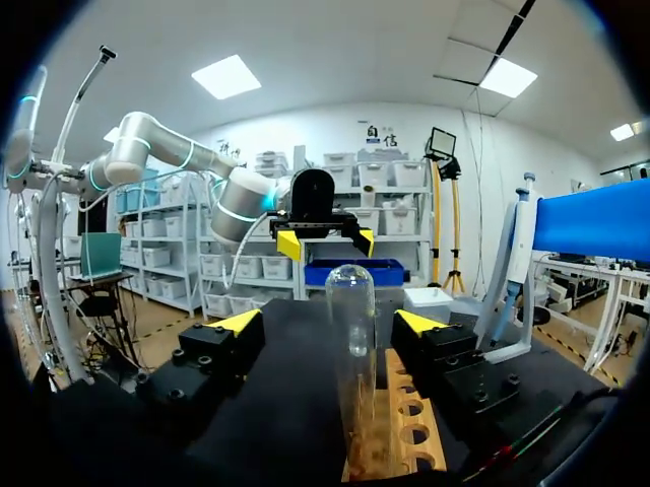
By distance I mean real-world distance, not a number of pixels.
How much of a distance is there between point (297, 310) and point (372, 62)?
2184 millimetres

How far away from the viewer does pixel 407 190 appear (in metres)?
1.711

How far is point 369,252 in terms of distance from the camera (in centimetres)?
26.2

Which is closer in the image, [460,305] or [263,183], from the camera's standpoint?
[263,183]

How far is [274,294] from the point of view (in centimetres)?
214.9

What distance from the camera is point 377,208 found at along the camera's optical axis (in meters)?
1.679

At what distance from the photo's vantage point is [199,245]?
2.056 meters

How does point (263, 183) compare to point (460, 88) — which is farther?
point (460, 88)

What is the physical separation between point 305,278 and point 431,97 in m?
2.522

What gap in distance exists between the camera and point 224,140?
2573 mm

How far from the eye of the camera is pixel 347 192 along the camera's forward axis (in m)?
1.814

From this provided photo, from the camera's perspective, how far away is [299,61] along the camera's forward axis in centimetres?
152.3

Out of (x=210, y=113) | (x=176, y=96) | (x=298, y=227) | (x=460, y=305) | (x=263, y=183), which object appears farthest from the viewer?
(x=210, y=113)

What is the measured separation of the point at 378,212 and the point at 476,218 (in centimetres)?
140.3

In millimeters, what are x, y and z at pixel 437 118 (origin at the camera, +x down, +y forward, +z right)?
(-1498, 2138, 1350)

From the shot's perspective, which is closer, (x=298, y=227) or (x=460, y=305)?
(x=298, y=227)

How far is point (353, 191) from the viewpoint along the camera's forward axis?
1798 millimetres

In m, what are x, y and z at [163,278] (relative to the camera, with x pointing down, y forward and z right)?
(0.591, 2.377, -2.406)

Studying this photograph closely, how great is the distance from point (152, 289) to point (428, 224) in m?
3.684

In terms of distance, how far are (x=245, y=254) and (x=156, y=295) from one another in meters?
1.595

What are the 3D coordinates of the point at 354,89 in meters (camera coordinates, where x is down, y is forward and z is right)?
(-1.700, 2.031, 0.294)

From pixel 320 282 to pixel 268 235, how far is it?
62.8cm

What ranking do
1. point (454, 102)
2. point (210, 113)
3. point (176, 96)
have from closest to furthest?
point (176, 96)
point (454, 102)
point (210, 113)
